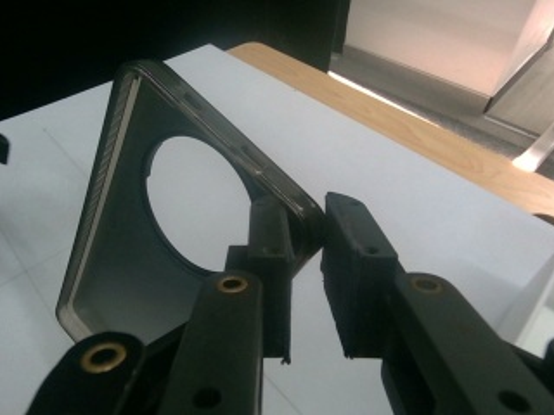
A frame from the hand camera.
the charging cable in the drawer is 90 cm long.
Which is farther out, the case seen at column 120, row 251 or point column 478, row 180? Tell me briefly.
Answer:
point column 478, row 180
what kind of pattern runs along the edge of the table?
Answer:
light wood grain
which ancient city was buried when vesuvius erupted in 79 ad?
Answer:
pompeii
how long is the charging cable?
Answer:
90 cm
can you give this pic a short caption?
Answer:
robot gripper at a dark phone case
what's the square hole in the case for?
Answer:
the hole in the case is actually round, not square.
